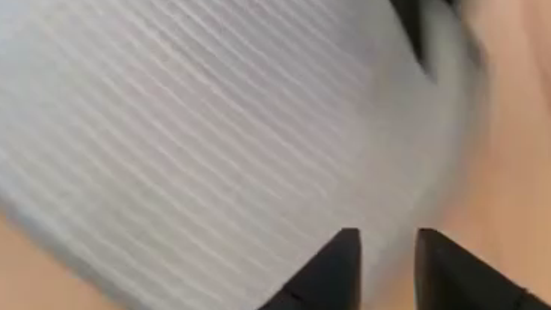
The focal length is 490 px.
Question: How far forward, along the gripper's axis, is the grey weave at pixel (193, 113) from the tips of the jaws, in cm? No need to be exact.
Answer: Approximately 11 cm.

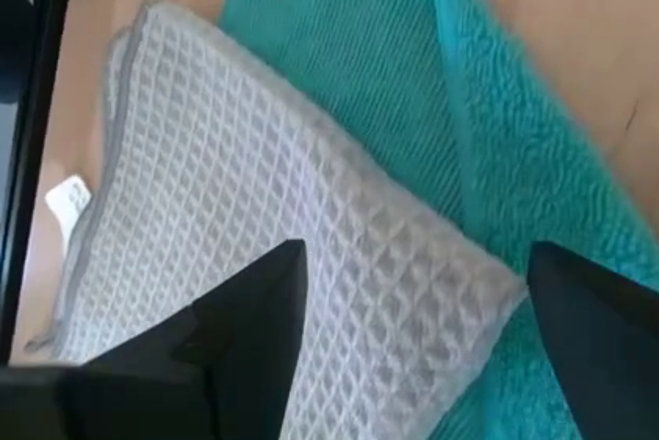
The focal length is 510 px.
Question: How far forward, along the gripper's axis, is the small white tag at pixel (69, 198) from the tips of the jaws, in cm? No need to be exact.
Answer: Approximately 14 cm.

